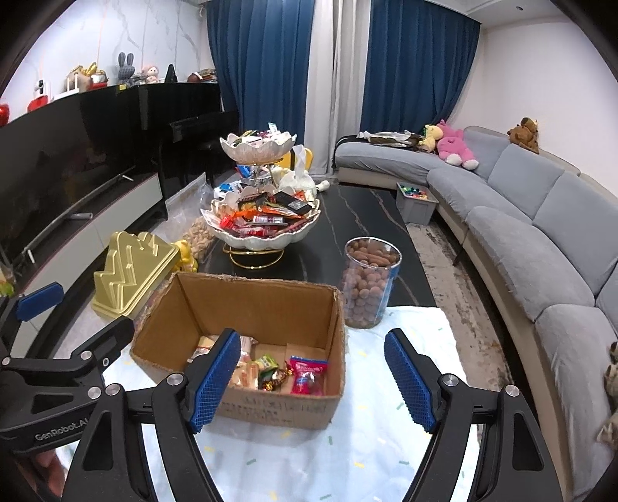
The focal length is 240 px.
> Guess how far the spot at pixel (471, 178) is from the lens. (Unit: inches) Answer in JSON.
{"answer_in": 56.9}
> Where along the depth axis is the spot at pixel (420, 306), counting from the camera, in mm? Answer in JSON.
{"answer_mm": 470}
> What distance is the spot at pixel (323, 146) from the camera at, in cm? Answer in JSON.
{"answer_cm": 227.5}
